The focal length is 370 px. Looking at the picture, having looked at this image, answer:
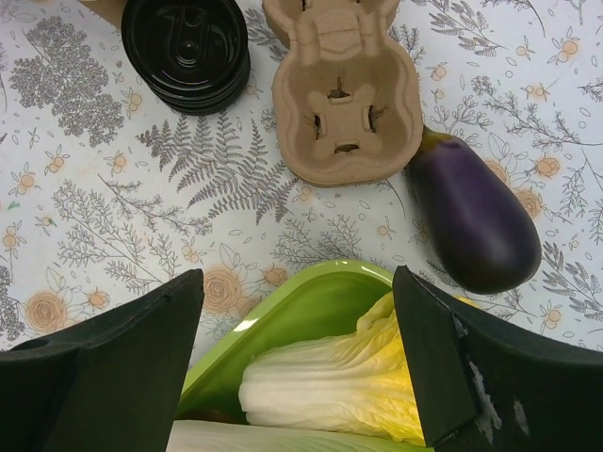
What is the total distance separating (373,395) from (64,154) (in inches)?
13.59

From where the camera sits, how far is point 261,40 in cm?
33.8

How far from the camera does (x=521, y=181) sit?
0.331 metres

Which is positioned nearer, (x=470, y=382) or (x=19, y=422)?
(x=19, y=422)

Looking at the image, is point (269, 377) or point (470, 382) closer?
point (470, 382)

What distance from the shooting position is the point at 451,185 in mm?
279

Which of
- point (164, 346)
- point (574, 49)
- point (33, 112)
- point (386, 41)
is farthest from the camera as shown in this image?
point (33, 112)

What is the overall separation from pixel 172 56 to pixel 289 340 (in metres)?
0.251

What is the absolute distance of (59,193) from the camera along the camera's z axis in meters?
0.351

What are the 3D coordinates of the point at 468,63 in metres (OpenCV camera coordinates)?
(0.150, -0.150, 0.330)

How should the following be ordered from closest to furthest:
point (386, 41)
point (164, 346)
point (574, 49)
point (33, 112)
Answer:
point (164, 346) < point (386, 41) < point (574, 49) < point (33, 112)

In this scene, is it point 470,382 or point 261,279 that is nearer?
point 470,382

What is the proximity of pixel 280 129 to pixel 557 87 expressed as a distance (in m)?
0.257

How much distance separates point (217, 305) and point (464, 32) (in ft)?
1.104

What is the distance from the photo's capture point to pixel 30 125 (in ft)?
1.151

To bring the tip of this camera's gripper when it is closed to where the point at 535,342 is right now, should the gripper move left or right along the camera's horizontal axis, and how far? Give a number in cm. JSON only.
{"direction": "right", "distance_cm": 5.1}

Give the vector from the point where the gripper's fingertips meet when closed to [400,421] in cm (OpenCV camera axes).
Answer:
(6.3, 10.1, 8.1)

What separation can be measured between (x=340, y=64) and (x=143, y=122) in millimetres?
193

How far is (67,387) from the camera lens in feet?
0.210

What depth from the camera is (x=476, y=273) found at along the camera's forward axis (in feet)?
0.894

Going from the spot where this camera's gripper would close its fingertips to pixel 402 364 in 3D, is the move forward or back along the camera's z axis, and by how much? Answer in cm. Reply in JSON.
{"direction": "forward", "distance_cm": 7.8}

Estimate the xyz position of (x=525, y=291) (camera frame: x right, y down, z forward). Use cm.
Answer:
(20.3, 5.6, 33.4)

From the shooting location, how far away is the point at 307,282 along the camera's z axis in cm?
26.7

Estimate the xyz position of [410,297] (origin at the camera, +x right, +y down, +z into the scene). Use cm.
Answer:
(3.8, 2.3, 12.9)

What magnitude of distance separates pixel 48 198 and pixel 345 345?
309mm

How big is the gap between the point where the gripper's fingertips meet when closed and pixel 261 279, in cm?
20.1

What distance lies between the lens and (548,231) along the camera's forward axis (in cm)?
33.1
